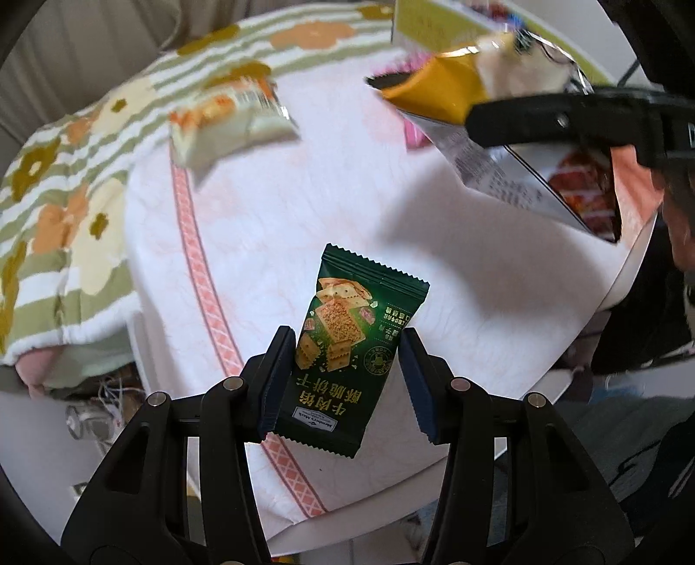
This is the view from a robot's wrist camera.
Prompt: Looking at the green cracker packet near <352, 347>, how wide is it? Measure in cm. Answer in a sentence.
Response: The physical width of the green cracker packet near <352, 347> comes out to 4.3 cm.

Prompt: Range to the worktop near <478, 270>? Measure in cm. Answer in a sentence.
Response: Along the camera's viewing axis, the worktop near <478, 270> is 19.7 cm out.

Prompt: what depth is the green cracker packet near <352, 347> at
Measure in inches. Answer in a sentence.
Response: The camera is separated from the green cracker packet near <352, 347> by 4.4 in.

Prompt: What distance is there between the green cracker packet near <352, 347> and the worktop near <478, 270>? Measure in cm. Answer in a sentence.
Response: The actual distance between the green cracker packet near <352, 347> and the worktop near <478, 270> is close to 13.7 cm.

